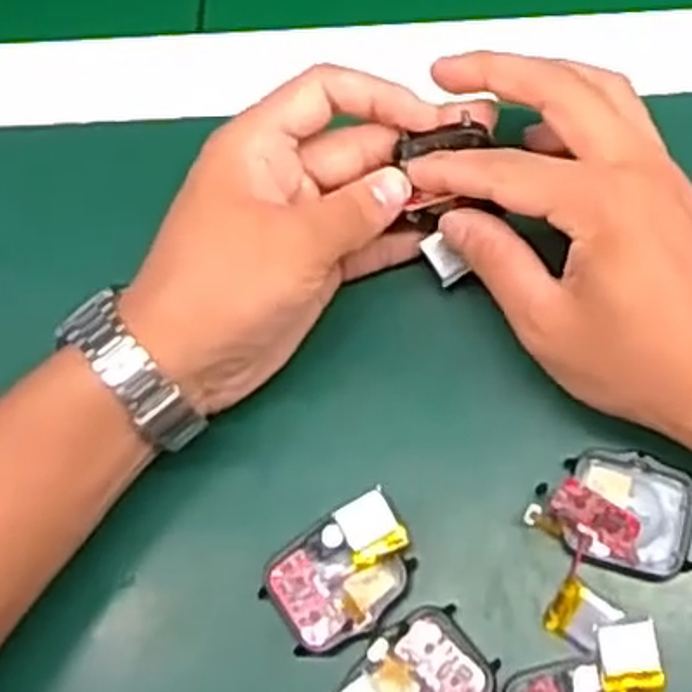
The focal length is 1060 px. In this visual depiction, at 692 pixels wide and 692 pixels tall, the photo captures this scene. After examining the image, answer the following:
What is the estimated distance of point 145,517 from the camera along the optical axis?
0.389 m

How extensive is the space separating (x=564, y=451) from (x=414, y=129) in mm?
127

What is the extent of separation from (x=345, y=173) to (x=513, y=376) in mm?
98

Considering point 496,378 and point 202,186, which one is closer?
point 202,186

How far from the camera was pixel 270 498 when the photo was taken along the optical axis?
395 mm

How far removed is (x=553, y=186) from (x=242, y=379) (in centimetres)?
12.8

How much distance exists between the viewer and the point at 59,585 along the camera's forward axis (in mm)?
383

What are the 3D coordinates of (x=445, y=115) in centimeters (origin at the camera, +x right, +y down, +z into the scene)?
(3.5, -8.1, 36.3)

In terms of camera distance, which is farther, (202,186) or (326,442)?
(326,442)

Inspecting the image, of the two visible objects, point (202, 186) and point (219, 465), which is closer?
point (202, 186)

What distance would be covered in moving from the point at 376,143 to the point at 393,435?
0.355ft

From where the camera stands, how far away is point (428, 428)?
15.69 inches

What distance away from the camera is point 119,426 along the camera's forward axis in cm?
35.7

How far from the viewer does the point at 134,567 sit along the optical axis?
0.390m

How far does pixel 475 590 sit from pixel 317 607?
0.178ft

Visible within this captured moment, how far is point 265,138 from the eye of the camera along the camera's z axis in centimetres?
36.3

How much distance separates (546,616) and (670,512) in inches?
2.18

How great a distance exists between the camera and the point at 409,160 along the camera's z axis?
37.4 cm

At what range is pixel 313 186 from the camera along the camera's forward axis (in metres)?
0.381

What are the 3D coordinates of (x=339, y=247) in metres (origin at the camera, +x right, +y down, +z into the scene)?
(-0.002, -0.034, 0.361)

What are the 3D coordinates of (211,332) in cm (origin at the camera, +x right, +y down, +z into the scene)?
(-4.2, -0.5, 34.4)
